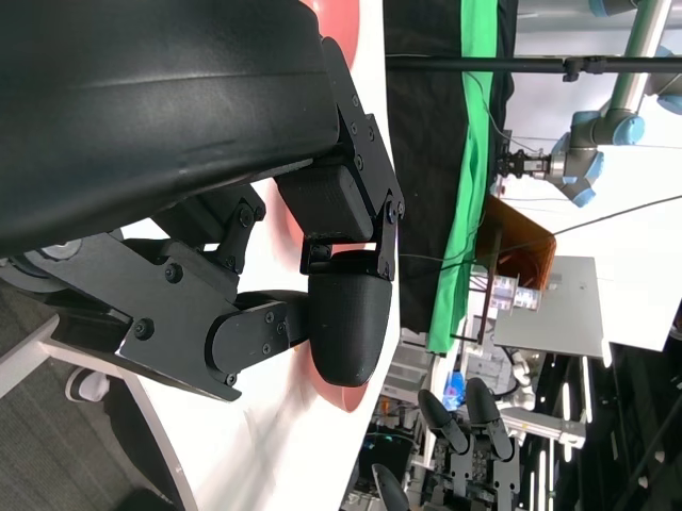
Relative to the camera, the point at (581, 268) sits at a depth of 1637 millimetres.
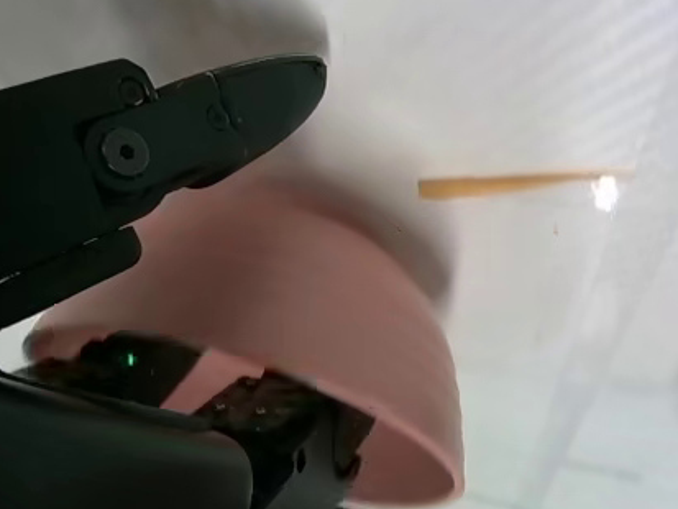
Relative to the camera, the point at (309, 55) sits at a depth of 137 millimetres.
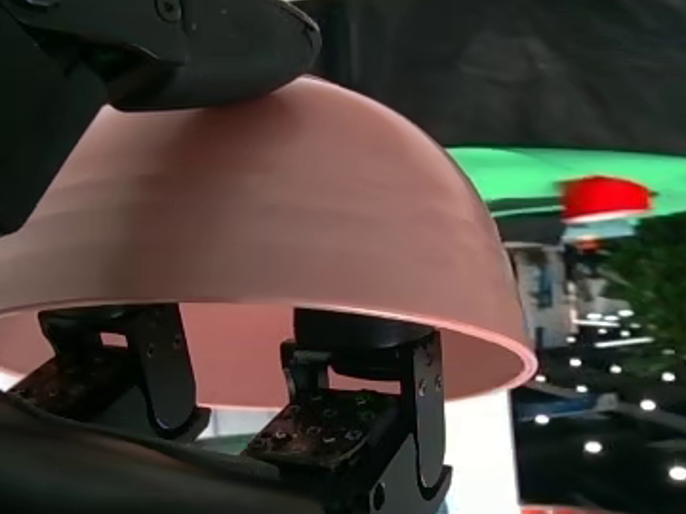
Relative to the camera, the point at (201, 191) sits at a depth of 112 millimetres.
